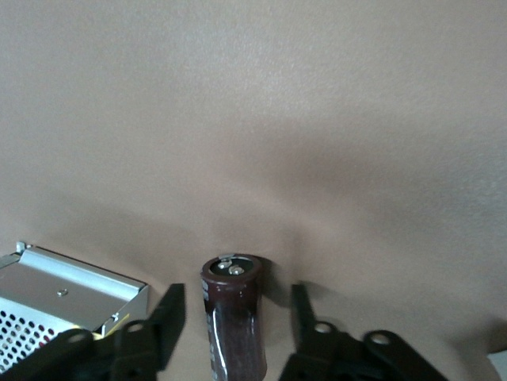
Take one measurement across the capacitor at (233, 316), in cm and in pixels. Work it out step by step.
Actual span ≈ 2.4 cm
Edges: (207, 318), (259, 316)
Span in the image = √((259 − 207)² + (318 − 316)²) = 52 px
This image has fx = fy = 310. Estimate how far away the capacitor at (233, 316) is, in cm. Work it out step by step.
Distance = focal length × actual span ÷ span in the image = 310 × 2.4 ÷ 52 = 14.3 cm
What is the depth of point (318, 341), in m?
0.11
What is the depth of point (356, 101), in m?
0.13
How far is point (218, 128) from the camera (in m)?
0.15
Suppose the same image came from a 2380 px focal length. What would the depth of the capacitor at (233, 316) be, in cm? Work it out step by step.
Distance = focal length × actual span ÷ span in the image = 2380 × 2.4 ÷ 52 = 109.8 cm
